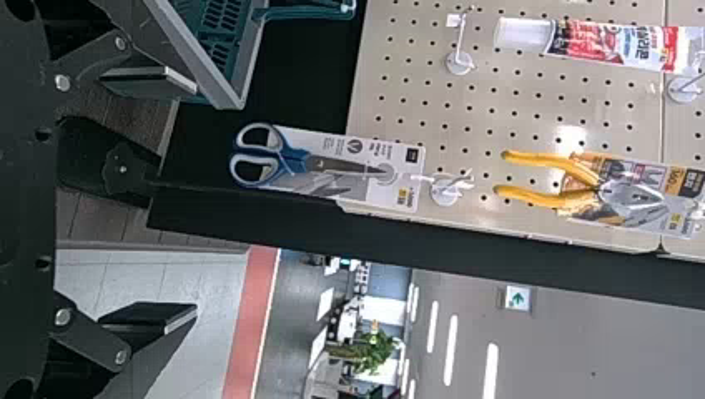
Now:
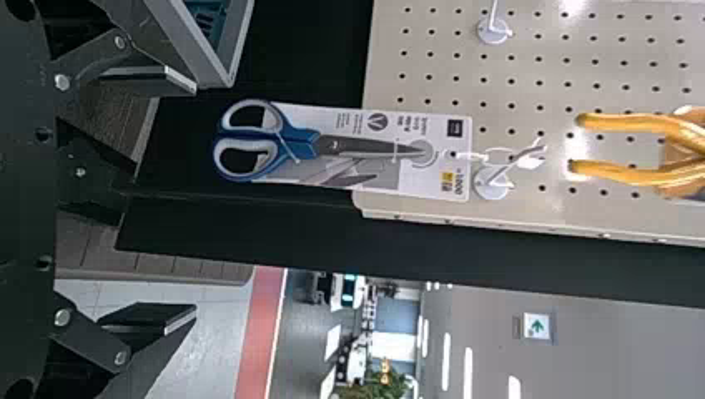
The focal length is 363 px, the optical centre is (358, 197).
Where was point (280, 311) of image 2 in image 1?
[275, 273]
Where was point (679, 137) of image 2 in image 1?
[573, 173]
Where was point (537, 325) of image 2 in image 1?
[518, 297]
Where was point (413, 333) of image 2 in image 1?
[403, 299]
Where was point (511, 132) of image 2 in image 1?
[465, 150]
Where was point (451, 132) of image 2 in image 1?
[409, 158]
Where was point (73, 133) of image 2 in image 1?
[117, 139]
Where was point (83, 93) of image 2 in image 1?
[123, 104]
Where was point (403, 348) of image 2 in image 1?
[393, 312]
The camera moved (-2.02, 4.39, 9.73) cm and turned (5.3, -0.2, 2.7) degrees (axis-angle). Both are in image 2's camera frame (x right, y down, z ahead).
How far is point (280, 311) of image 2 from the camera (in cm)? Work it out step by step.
Match in image 1: (275, 273)
Lens distortion: small
Corrected for the turn = (275, 273) rotated by (-5.3, 0.2, -2.7) degrees = (279, 313)
Disparity in y = 313 − 311 = 2 px, too small to triangulate
Depth ≈ 289.0 cm
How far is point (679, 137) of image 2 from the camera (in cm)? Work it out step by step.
Match in image 1: (573, 173)
Lens distortion: small
Corrected for the turn = (573, 173) rotated by (-5.3, 0.2, -2.7) degrees = (573, 196)
Disparity in x = 573 − 679 = -106 px
Pixels from centre = 573 − 358 = 215 px
Depth = (focal length × move right − pixels from centre × move ahead) / disparity = (363 × (-2.02) − 215 × 9.73) / (-106) = (-733.26 − 2091.95) / (-106) = -2825.21 / (-106) = 26.7 cm
